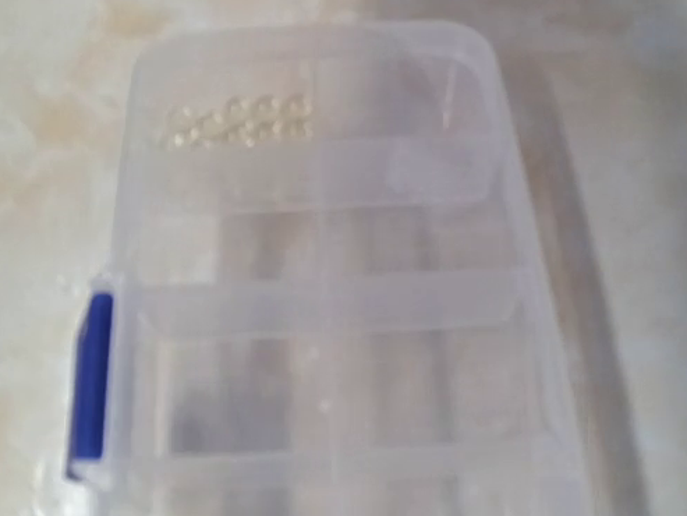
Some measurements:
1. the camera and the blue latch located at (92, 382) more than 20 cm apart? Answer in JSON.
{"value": false}
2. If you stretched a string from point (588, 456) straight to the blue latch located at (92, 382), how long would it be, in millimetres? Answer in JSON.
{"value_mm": 85}
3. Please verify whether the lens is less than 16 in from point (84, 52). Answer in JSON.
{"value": true}
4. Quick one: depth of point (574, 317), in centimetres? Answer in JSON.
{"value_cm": 13.4}
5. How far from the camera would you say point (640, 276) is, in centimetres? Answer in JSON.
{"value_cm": 13.7}
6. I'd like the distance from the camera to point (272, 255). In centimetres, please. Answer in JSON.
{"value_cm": 14.4}
